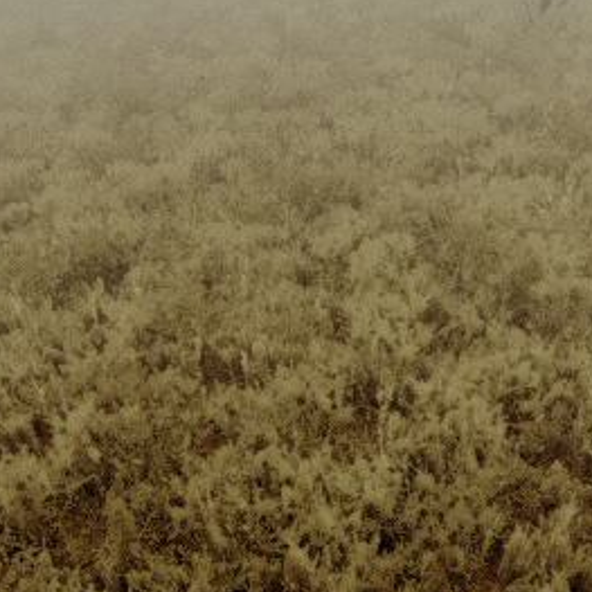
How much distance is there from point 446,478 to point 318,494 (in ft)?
2.64

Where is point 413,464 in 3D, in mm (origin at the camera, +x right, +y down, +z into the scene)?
(662, 1021, 4459)

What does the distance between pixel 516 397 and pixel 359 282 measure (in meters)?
1.49

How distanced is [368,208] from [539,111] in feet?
10.5

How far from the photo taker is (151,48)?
13.4m

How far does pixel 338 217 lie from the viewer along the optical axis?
6.64 metres

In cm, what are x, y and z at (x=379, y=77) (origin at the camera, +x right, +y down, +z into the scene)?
(113, -324, 1158)

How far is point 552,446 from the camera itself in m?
4.70

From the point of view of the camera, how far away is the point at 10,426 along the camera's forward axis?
15.1ft

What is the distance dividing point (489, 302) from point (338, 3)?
12.0 meters

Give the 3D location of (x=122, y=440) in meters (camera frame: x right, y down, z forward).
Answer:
(-1.04, 0.86, 4.13)

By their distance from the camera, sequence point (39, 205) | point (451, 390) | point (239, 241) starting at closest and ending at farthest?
point (451, 390), point (239, 241), point (39, 205)

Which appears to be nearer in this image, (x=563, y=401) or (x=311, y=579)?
(x=311, y=579)

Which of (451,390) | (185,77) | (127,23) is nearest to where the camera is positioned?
(451,390)

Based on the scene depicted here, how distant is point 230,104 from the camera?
429 inches

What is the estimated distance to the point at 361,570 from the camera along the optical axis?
3.63m

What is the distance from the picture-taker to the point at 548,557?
375 cm

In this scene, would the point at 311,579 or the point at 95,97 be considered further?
the point at 95,97

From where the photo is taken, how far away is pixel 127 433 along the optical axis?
4.12m

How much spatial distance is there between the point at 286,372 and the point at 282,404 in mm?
199

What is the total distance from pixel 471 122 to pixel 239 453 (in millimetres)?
5290

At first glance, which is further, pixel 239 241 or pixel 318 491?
pixel 239 241

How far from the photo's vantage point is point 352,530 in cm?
375
